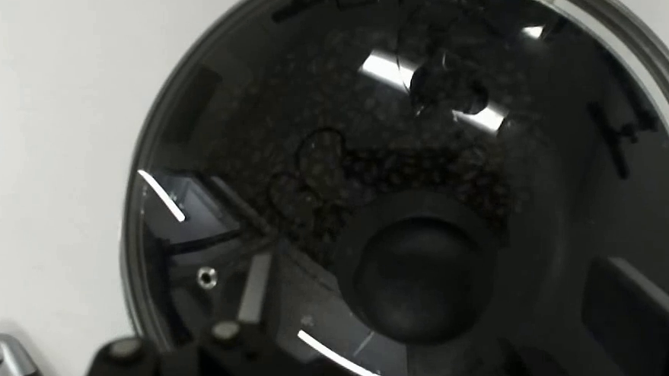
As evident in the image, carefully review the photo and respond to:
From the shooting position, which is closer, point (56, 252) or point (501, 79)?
point (501, 79)

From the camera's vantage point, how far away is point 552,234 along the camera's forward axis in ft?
1.025

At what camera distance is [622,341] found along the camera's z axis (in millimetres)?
140

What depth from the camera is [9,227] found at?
0.365 m

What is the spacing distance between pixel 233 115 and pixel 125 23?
0.315ft

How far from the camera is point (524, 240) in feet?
1.045

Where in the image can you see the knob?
[419, 283]

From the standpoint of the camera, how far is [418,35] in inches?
12.32

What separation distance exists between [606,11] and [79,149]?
30.5 cm

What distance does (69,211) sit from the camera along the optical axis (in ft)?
1.188

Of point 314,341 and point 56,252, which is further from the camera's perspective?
point 56,252

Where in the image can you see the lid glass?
(301, 105)

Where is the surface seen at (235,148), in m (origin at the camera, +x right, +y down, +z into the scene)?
(-0.059, -0.023, 0.333)

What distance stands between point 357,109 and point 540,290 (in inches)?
5.73

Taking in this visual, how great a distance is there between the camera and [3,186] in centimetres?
36.2

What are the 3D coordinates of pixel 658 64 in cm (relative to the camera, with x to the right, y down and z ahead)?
(13.1, -5.0, 23.1)

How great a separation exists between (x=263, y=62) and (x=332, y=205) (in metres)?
0.093

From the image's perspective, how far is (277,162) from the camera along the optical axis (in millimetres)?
339

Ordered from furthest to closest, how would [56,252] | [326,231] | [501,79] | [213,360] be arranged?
[56,252], [326,231], [501,79], [213,360]
